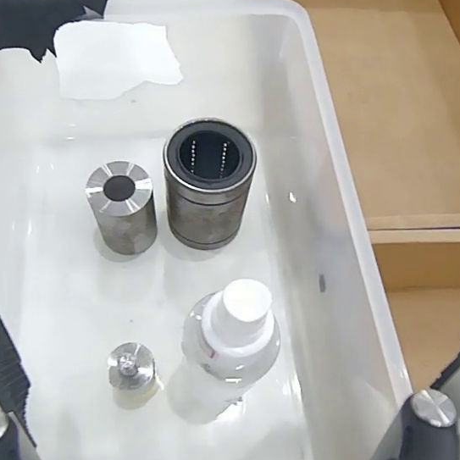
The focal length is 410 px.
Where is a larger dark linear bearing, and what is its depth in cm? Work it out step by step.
Pixel: (210, 160)
Edge pixels: (210, 119), (210, 249)
Span in pixels = 249 - 119 = 130 px
Physical span ≈ 8.0 cm
Distance = focal length * physical span / span in pixels = 410 * 8.0 / 130 = 25.2 cm
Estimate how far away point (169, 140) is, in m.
0.225
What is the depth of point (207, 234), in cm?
25.7
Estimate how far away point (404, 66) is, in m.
0.357
